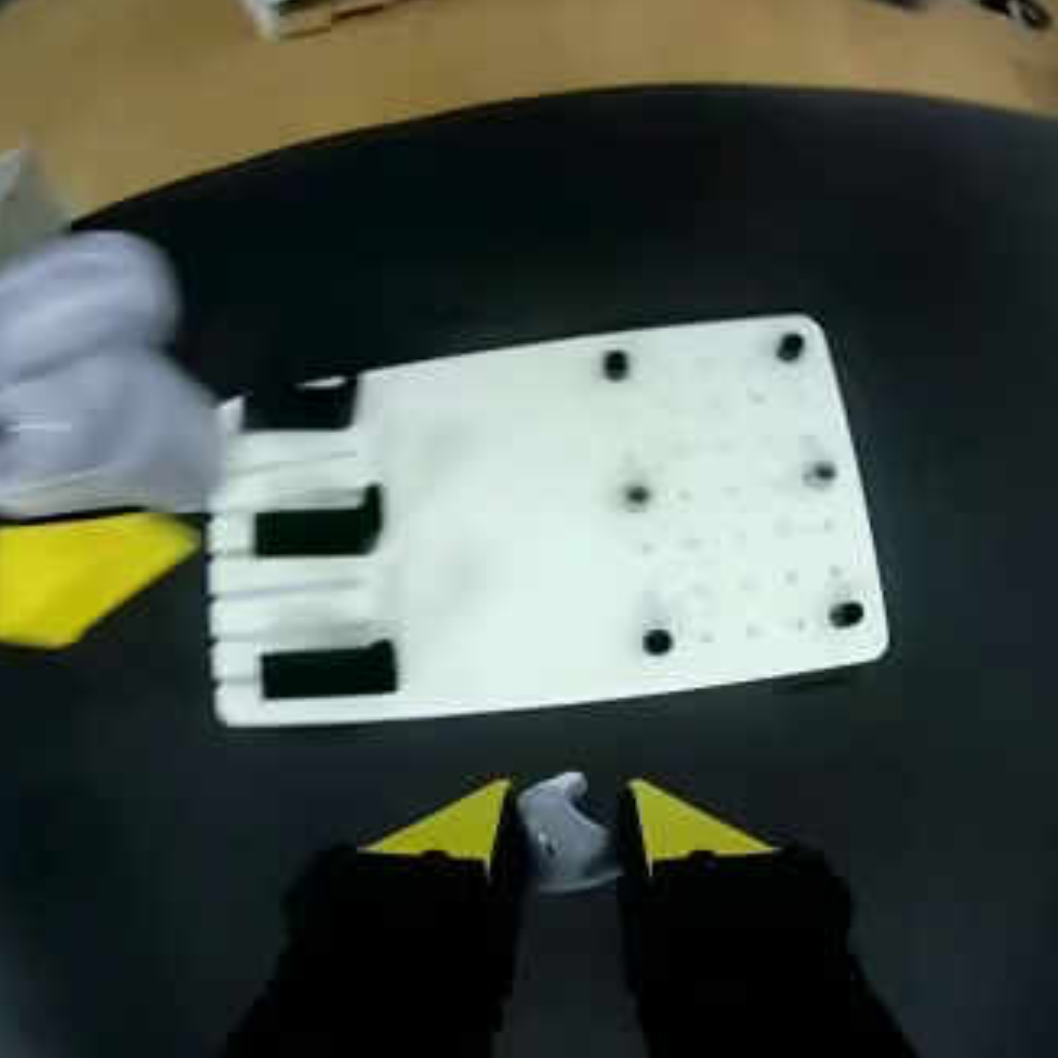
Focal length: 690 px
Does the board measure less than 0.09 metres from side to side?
No.
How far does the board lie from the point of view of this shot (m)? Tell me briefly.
Depth: 0.287 metres.
